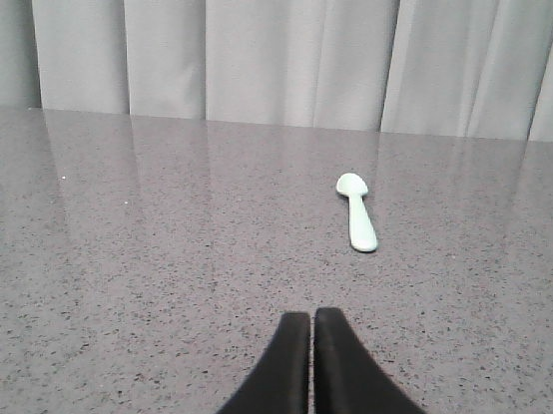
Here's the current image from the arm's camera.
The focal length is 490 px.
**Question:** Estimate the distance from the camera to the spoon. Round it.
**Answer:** 51 cm

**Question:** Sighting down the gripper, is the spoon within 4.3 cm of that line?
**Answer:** no

